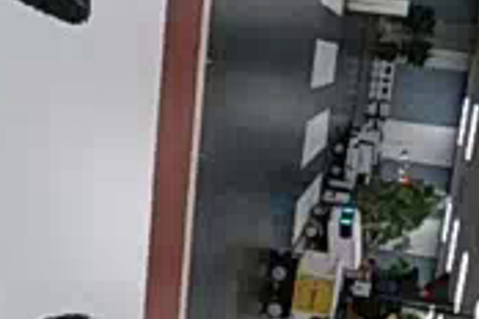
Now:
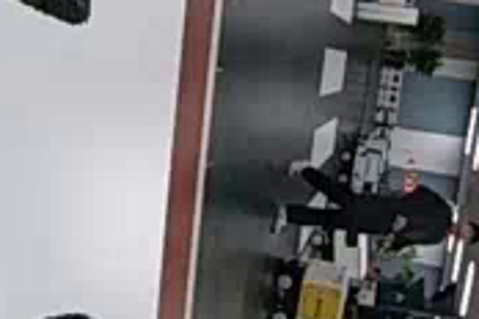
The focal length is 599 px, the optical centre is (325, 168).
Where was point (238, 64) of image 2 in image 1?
[227, 56]
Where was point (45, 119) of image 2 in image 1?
[29, 89]
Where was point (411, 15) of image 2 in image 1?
[402, 6]
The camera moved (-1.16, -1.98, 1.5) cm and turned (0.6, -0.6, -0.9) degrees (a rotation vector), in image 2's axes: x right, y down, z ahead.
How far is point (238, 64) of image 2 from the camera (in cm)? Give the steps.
Match in image 1: (227, 56)
Lens distortion: small
With the camera's turn undone = (227, 56) rotated by (-0.6, 0.6, 0.9) degrees = (235, 61)
Disparity in x = 235 - 238 = -3 px, too small to triangulate
Estimated depth ≈ 365.1 cm
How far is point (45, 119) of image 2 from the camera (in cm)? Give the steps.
Match in image 1: (29, 89)
Lens distortion: small
With the camera's turn undone = (29, 89) rotated by (-0.6, 0.6, 0.9) degrees = (38, 91)
Disparity in y = 91 - 119 = -28 px
Pixels from centre = 91 - 168 = -77 px
Depth = (focal length * move down - pixels from centre * move ahead) / disparity = (599 * (-1.98) - (-77) * 1.5) / (-28) = (-1186.02 - (-115.5)) / (-28) = -1070.52 / (-28) = 38.2 cm
